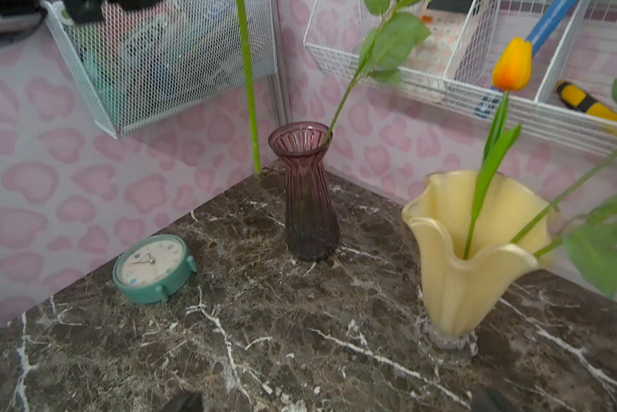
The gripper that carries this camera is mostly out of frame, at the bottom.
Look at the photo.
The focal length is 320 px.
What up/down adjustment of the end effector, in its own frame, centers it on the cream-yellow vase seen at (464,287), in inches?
down by 4.5 inches

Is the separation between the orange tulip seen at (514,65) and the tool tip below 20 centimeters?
no

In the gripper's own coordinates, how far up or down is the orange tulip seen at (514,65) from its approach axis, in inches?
up by 3.1 inches

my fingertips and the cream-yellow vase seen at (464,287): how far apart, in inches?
10.8 inches

